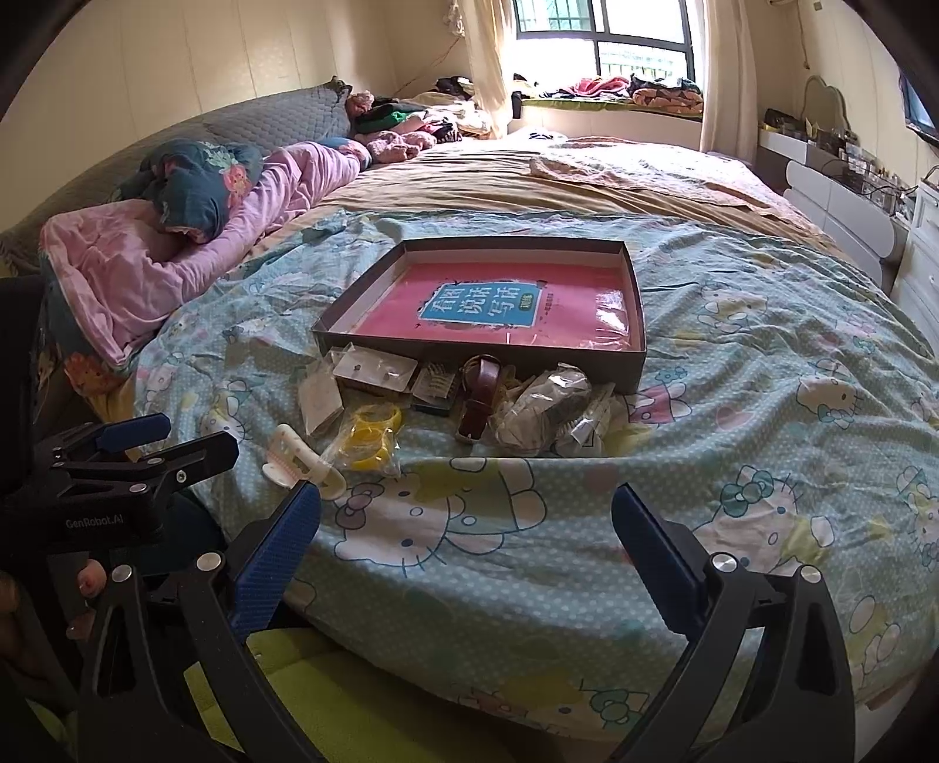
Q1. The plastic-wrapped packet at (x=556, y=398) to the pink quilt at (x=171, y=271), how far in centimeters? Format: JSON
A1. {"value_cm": 71.0}

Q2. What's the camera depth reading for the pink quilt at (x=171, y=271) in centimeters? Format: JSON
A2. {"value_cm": 48.9}

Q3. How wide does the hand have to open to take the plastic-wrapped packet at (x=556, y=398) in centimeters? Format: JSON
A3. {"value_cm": 3.4}

